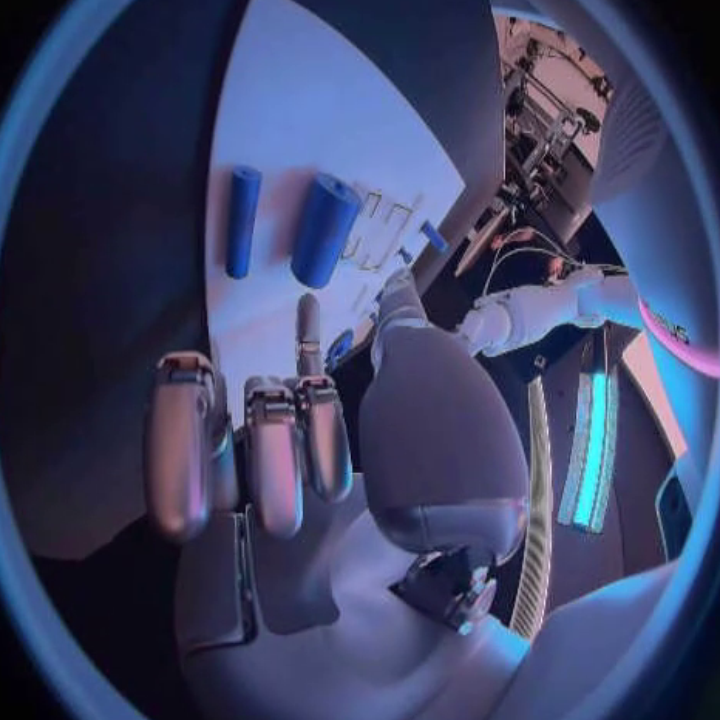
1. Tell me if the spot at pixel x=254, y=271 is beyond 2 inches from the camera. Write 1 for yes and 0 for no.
1
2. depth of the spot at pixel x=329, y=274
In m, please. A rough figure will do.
I'd estimate 0.14 metres.
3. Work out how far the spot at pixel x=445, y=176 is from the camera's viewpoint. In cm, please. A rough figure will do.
Roughly 22 centimetres from the viewpoint.
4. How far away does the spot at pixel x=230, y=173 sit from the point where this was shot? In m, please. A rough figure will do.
Roughly 0.07 metres.
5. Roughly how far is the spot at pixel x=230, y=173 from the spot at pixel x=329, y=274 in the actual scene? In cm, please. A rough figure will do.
I get 8 centimetres.
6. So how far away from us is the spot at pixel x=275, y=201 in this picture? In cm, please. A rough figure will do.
It's about 11 centimetres away.
